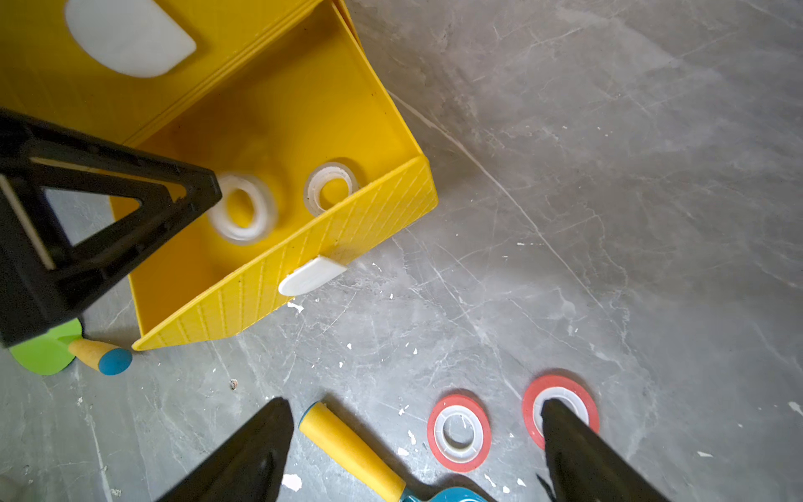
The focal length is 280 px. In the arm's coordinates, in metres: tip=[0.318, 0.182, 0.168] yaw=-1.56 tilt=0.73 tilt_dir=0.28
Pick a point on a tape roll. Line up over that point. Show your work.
Tape roll: at (458, 459)
Spot straight below the gripper: (452, 359)
Error right in the image ≈ 0.003 m
Error up in the image ≈ -0.070 m
Image right, in the arm's axes = (cos(yaw), sin(yaw)) = (cos(-1.56), sin(-1.56)) = (0.011, -1.000)
Image up, in the arm's axes = (-sin(yaw), cos(yaw)) = (1.000, 0.011)
Move = error right × image right + error up × image up = 0.003 × (0.011, -1.000) + (-0.070) × (1.000, 0.011) = (-0.070, -0.004) m
Goal = tip + move = (0.318, 0.182) + (-0.070, -0.004) = (0.248, 0.178) m
Distance to move = √((-0.070)² + (-0.004)²) = 0.070 m
Lined up already (within 0.02 m)? 0.070 ≥ 0.02, so no
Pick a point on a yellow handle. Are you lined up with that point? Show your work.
Yellow handle: at (322, 426)
Spot straight below the gripper: (452, 359)
Error right in the image ≈ -0.109 m
Error up in the image ≈ -0.051 m
Image right, in the arm's axes = (cos(yaw), sin(yaw)) = (cos(-1.56), sin(-1.56)) = (0.011, -1.000)
Image up, in the arm's axes = (-sin(yaw), cos(yaw)) = (1.000, 0.011)
Move = error right × image right + error up × image up = -0.109 × (0.011, -1.000) + (-0.051) × (1.000, 0.011) = (-0.052, 0.108) m
Goal = tip + move = (0.318, 0.182) + (-0.052, 0.108) = (0.266, 0.290) m
Distance to move = √((-0.052)² + 0.108²) = 0.120 m
Lined up (within 0.02 m)? 0.120 ≥ 0.02, so no
